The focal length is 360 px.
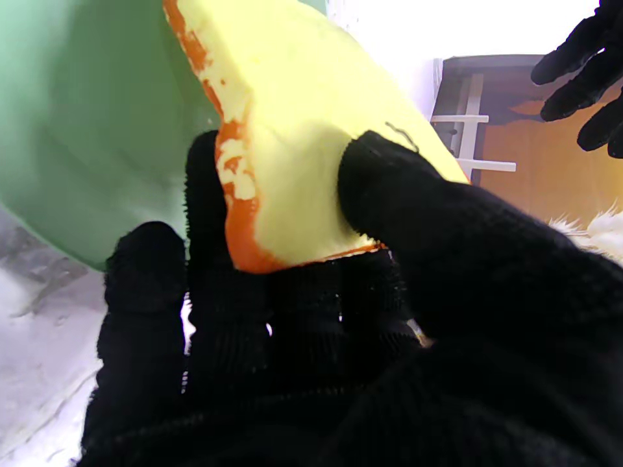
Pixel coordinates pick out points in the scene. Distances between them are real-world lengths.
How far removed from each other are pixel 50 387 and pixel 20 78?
99 millimetres

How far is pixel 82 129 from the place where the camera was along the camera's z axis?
115 mm

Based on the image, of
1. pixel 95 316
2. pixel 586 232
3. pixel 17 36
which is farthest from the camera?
pixel 586 232

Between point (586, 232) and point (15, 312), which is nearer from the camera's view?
point (15, 312)

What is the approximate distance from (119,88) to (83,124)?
22mm

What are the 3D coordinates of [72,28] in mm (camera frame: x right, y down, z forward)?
(-77, -65, 109)

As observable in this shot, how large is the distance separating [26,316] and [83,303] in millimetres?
19

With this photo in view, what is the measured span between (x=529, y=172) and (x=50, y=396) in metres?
0.756

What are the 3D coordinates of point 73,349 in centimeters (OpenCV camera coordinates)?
(-8.5, 4.2, 12.4)

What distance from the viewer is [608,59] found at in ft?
0.757

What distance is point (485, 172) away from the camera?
70.2 cm

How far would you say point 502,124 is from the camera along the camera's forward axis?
0.757m

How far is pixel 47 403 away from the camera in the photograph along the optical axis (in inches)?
4.60

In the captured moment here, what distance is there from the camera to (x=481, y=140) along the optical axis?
0.751 metres

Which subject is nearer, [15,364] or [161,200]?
[15,364]

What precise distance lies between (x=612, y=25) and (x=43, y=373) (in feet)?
1.154

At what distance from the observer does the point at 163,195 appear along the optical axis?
14.7 centimetres

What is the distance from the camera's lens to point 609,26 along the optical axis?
0.228 meters

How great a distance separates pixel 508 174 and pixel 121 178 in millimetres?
717

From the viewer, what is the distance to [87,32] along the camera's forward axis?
0.375 feet

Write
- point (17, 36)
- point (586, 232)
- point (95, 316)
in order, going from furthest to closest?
1. point (586, 232)
2. point (95, 316)
3. point (17, 36)

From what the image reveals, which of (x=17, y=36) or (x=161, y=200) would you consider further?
(x=161, y=200)

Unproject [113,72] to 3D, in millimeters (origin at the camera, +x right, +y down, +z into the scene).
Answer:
(-71, -58, 124)
